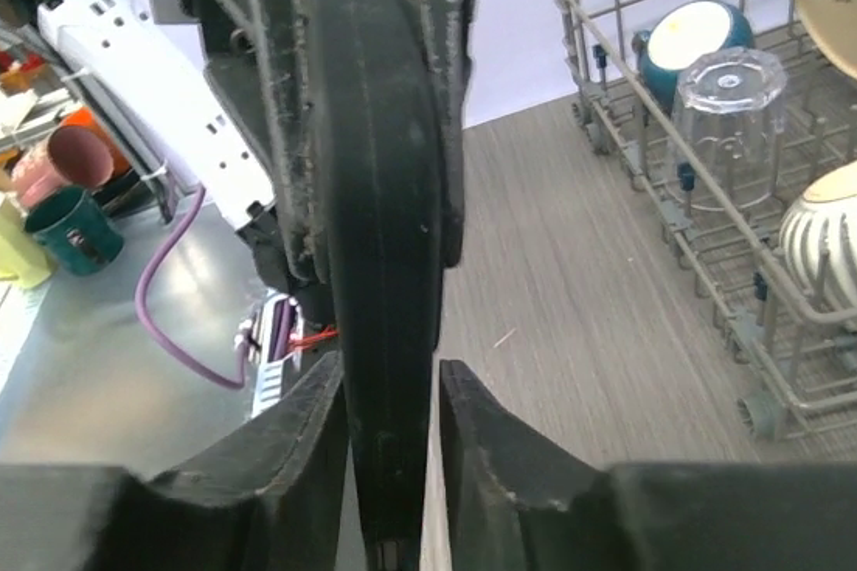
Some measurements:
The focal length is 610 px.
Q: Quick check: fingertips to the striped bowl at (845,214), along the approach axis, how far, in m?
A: Depth-wise, along the approach, the striped bowl at (845,214) lies in front of the fingers by 0.152m.
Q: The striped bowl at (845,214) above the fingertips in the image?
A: Yes.
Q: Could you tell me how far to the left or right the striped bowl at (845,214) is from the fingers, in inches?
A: Seen from the wrist camera, the striped bowl at (845,214) is offset from the fingertips by 9.1in to the right.
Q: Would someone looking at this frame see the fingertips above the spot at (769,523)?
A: Yes.
